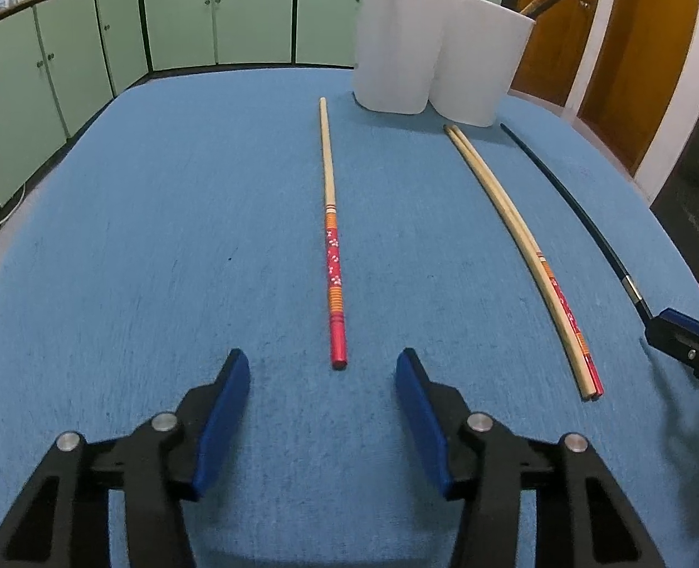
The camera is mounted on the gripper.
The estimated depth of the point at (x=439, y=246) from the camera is 0.175m.
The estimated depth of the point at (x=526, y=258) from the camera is 0.176m.
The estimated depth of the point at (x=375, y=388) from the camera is 0.125m.
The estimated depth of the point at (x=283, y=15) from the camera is 1.406m.
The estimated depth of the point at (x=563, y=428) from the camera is 0.118m.
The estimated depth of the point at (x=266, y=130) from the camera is 0.232m.
